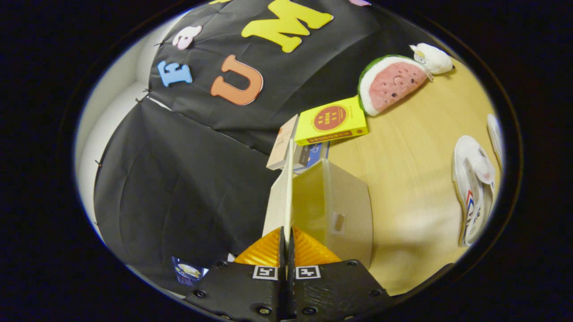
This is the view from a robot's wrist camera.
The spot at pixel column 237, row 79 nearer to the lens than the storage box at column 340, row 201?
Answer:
No.
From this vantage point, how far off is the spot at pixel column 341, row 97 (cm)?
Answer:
Approx. 62.2 cm.
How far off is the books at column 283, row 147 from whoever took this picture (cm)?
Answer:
Approx. 62.7 cm.
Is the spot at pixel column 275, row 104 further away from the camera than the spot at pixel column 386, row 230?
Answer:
Yes.
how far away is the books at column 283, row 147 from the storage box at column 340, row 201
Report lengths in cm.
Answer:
Approx. 44.7 cm.
